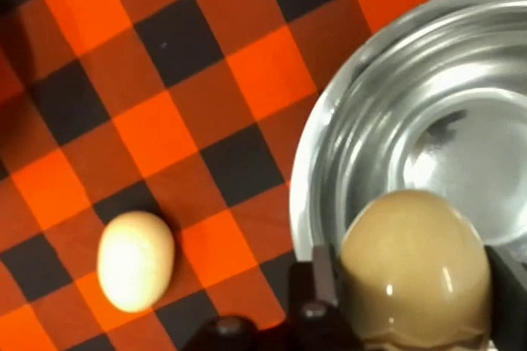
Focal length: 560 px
- the pale tan egg near column 413, row 254 est. width: 4.0 centimetres.
- depth at the pale tan egg near column 413, row 254: 14.9 centimetres.
